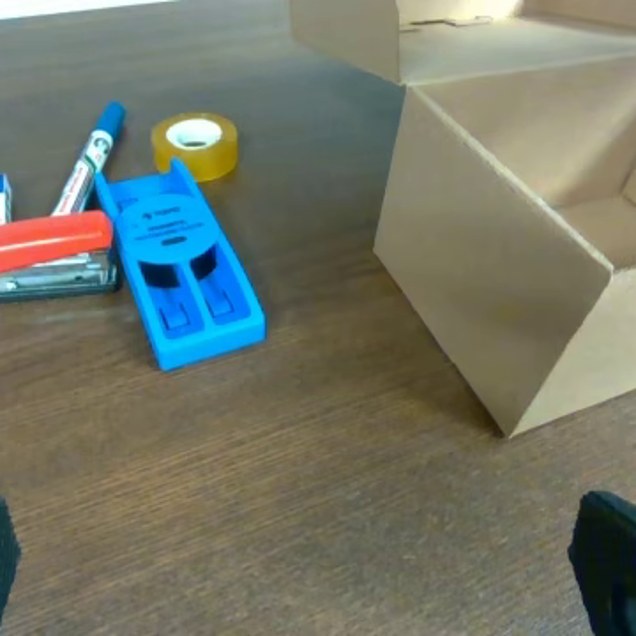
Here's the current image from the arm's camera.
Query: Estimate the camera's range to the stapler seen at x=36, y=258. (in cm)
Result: 27.3 cm
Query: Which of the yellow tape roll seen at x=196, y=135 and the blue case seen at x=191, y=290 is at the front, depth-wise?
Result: the blue case
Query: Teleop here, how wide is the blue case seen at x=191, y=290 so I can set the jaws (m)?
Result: 0.052 m
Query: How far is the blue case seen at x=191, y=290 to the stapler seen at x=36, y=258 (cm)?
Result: 7.5 cm
